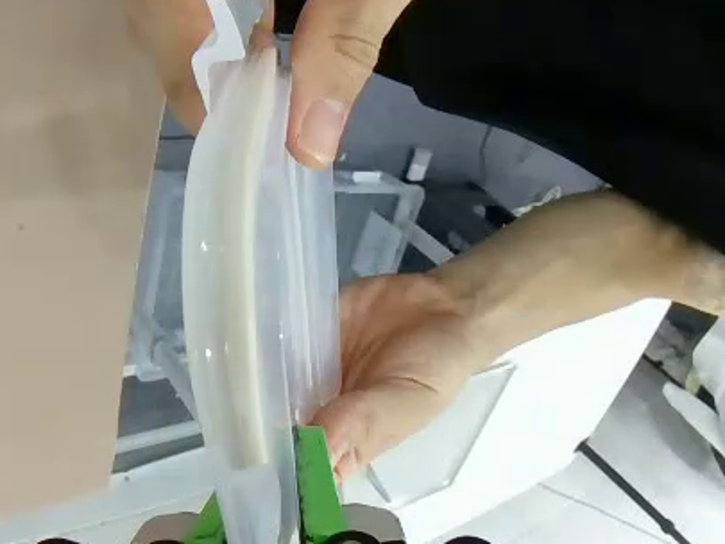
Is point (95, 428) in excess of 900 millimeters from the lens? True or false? False.
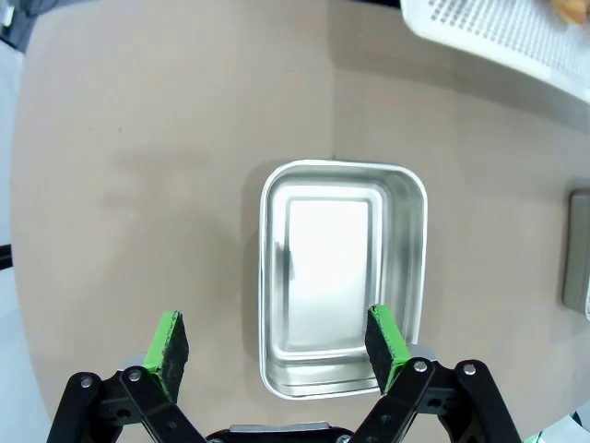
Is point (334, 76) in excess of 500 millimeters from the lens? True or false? False.
